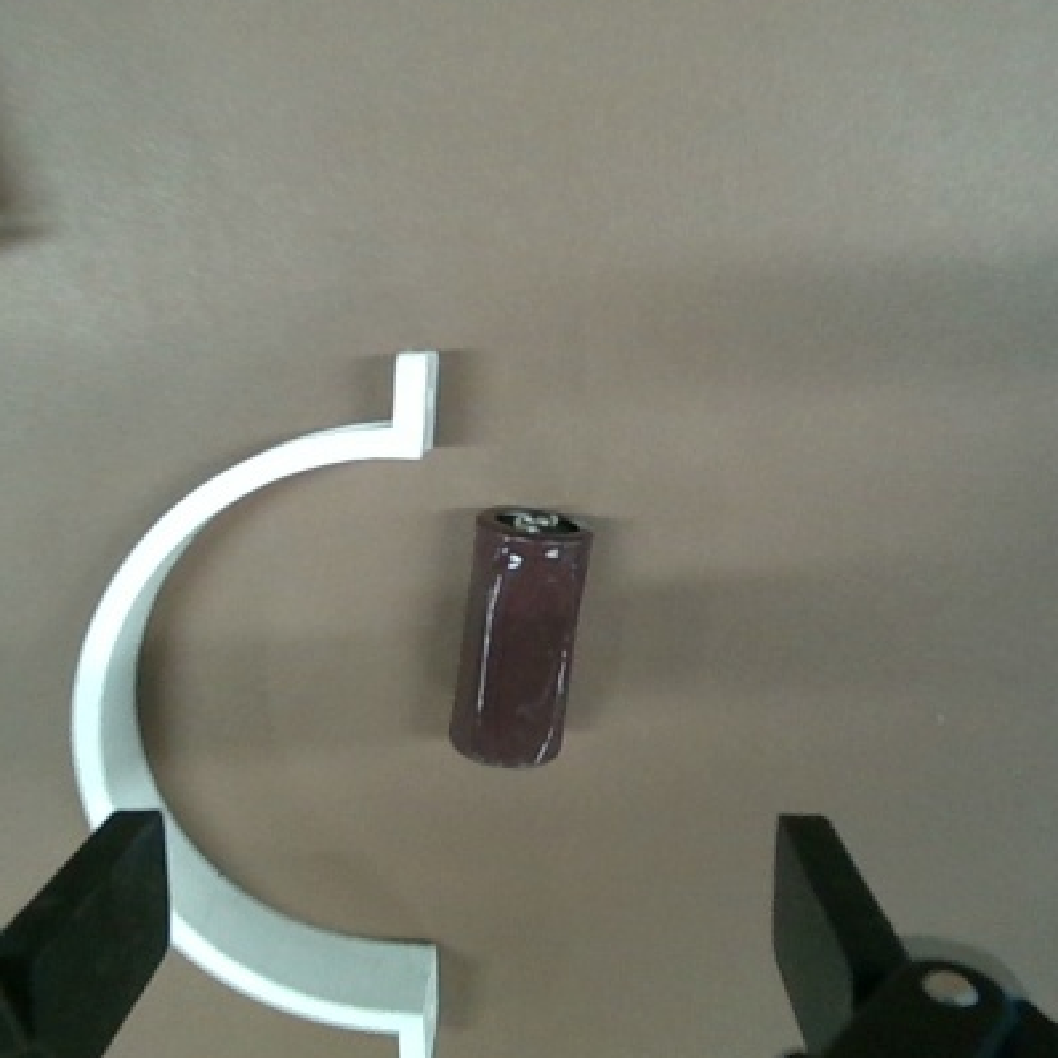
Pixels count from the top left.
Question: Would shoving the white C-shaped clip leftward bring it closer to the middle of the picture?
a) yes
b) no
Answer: b) no

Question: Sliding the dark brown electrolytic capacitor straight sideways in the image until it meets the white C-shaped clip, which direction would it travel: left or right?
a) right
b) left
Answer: b) left

